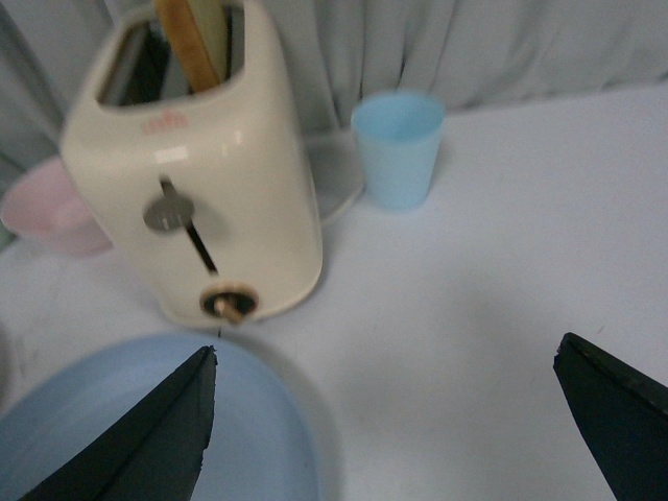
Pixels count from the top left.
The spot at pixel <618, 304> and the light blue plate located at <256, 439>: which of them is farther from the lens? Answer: The spot at pixel <618, 304>
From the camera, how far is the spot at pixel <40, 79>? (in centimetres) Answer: 37.7 centimeters
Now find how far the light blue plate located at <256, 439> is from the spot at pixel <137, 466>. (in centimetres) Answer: 22.4 centimeters
